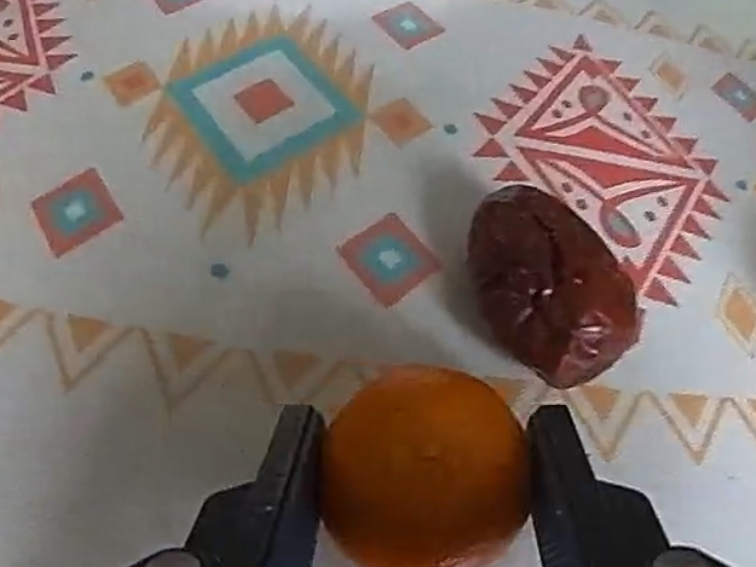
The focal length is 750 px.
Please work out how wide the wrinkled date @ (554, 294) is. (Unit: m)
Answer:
Best guess: 0.027 m.
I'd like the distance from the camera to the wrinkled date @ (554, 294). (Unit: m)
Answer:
It's about 0.132 m away.
